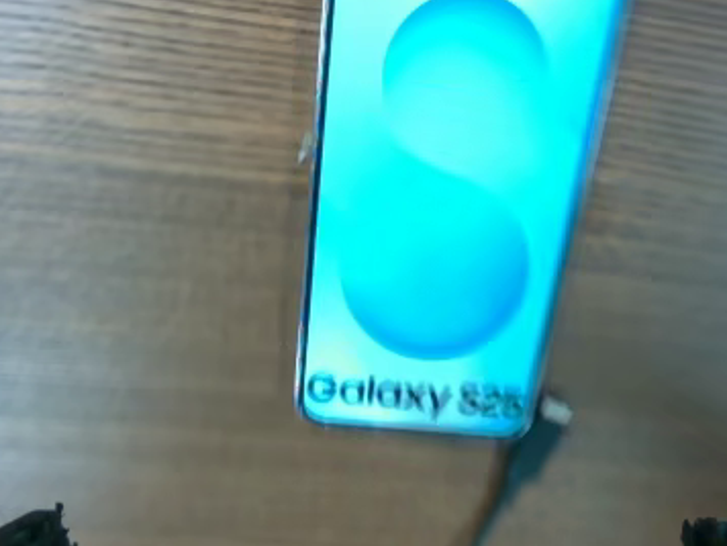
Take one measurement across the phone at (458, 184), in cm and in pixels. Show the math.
Real size ≈ 7.1 cm
Endpoints: (313, 173), (581, 194)
Size in pixels = √((581 - 313)² + (194 - 173)²) = 269 px
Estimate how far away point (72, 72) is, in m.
0.162
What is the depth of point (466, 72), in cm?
15.9
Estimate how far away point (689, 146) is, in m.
0.179
